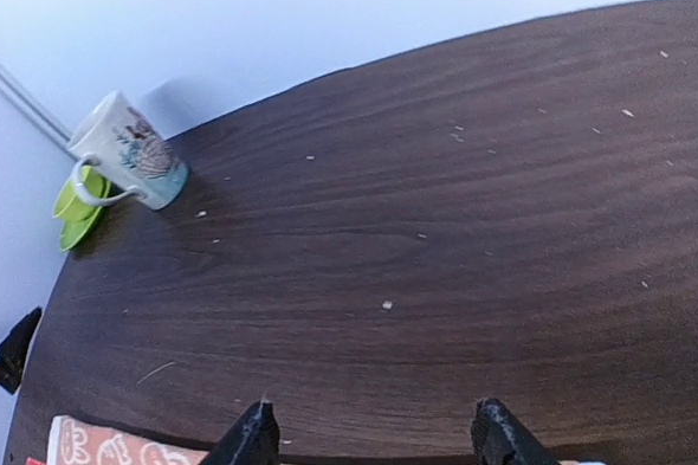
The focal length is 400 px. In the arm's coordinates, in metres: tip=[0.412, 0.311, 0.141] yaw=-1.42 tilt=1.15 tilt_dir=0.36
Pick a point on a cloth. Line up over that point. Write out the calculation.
Cloth: pixel (91, 458)
Where the gripper would land: (477, 448)
Gap right in the picture ≈ -0.347 m
Gap up in the picture ≈ -0.029 m
Picture right, in the arm's axes = (cos(yaw), sin(yaw)) = (cos(-1.42), sin(-1.42)) = (0.150, -0.989)
Picture up, in the arm's axes = (-sin(yaw), cos(yaw)) = (0.989, 0.150)
Move = gap right × picture right + gap up × picture up = -0.347 × (0.150, -0.989) + (-0.029) × (0.989, 0.150) = (-0.081, 0.339) m
New position = tip + move = (0.412, 0.311) + (-0.081, 0.339) = (0.331, 0.650) m
Length of the move = √((-0.081)² + 0.339²) = 0.349 m
Lined up before moving (within 0.02 m)? 0.349 ≥ 0.02, so no
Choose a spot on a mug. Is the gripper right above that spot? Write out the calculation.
Mug: pixel (115, 141)
Where the gripper would land: (477, 448)
Gap right in the picture ≈ -0.309 m
Gap up in the picture ≈ 0.281 m
Picture right, in the arm's axes = (cos(yaw), sin(yaw)) = (cos(-1.42), sin(-1.42)) = (0.150, -0.989)
Picture up, in the arm's axes = (-sin(yaw), cos(yaw)) = (0.989, 0.150)
Move = gap right × picture right + gap up × picture up = -0.309 × (0.150, -0.989) + 0.281 × (0.989, 0.150) = (0.232, 0.348) m
New position = tip + move = (0.412, 0.311) + (0.232, 0.348) = (0.644, 0.659) m
Length of the move = √(0.232² + 0.348²) = 0.418 m
Lined up (within 0.02 m)? 0.418 ≥ 0.02, so no
